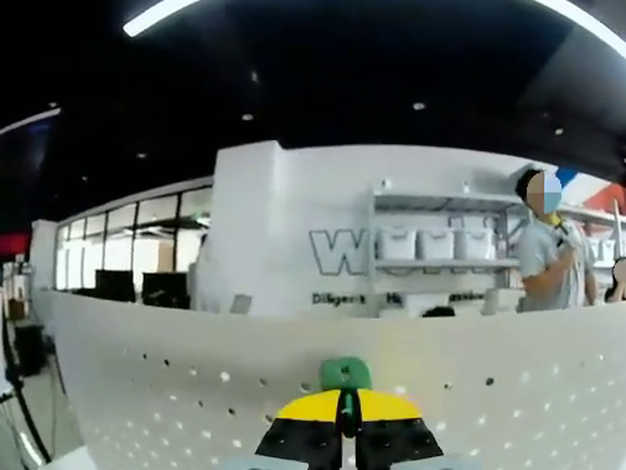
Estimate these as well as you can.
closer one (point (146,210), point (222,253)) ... Point (222,253)
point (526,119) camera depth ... 1.77 m
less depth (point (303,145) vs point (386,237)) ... Point (386,237)
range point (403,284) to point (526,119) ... 2.16 m
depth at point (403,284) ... 2.43 m
